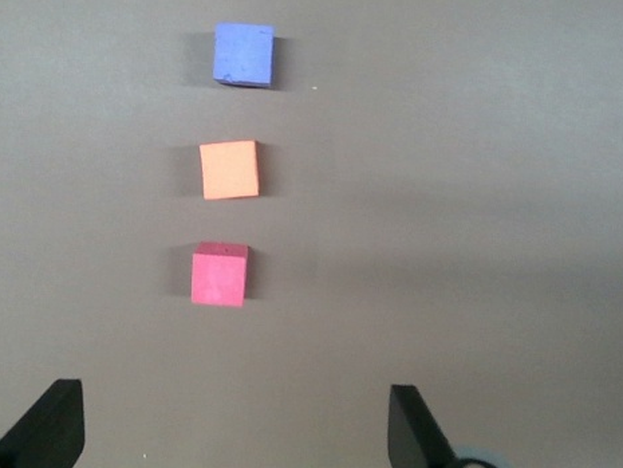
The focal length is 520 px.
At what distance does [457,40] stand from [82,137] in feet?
1.512

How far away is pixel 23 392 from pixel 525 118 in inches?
28.68

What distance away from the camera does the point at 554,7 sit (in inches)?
24.26

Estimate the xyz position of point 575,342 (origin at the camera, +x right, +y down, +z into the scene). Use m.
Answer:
(0.342, 0.141, 0.706)

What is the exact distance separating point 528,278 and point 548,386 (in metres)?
0.155

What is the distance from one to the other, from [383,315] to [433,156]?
21.0 cm

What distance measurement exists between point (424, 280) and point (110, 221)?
40.0 cm

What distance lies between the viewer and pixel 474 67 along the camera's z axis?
2.046 feet

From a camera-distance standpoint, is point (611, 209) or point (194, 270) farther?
point (611, 209)

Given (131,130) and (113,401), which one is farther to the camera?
(113,401)

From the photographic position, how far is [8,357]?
65.2 cm

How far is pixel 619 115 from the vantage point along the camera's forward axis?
0.649 meters

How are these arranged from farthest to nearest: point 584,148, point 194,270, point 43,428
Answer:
point 584,148 > point 194,270 > point 43,428

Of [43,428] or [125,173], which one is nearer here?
[43,428]

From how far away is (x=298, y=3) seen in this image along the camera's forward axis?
592 millimetres

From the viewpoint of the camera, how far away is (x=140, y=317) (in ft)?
2.147

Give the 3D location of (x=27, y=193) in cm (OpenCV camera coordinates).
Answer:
(-35.0, -4.9, 61.1)

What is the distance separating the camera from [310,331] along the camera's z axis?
2.217 feet

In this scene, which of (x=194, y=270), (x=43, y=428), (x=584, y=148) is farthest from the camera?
(x=584, y=148)

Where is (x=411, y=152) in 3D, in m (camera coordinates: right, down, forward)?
(0.121, -0.099, 0.638)

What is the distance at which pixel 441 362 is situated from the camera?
27.48 inches

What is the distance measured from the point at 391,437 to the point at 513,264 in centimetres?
56.9

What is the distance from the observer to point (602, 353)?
28.04 inches
